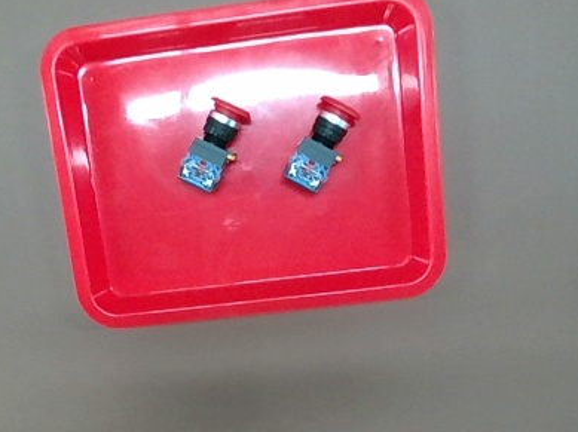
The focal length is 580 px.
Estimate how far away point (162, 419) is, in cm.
57.1
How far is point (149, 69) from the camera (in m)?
0.510
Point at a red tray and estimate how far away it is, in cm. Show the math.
Pixel: (247, 285)
Endpoints: (59, 185), (439, 135)
Apparent size = sqrt((439 - 59)^2 + (185 - 135)^2) = 383 px
Real size: about 32.9 cm
Distance from the camera = focal length * real size / apparent size = 580 * 32.9 / 383 = 49.8 cm
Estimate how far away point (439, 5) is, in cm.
49.4
